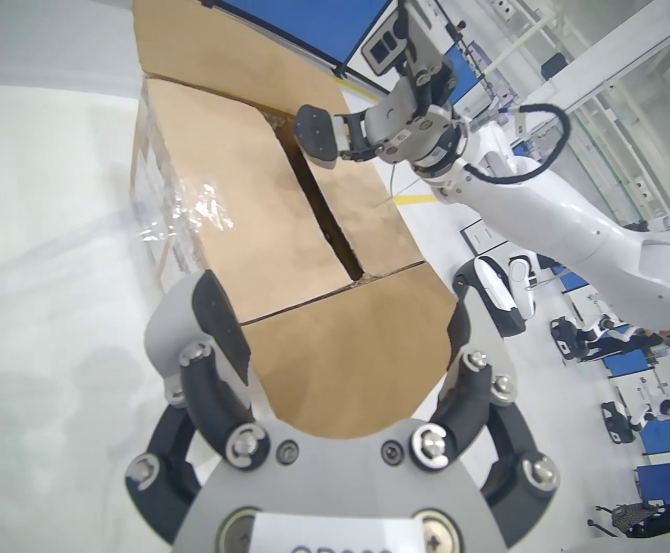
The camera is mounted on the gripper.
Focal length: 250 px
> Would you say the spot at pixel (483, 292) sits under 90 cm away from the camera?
No
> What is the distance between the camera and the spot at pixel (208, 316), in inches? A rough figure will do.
4 in
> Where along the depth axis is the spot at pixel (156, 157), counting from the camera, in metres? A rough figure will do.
0.21 m
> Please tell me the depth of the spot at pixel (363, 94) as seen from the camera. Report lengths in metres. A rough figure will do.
2.88 m
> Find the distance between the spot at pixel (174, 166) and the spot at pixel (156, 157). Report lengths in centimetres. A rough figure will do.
4 cm
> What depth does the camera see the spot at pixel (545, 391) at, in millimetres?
2648 mm
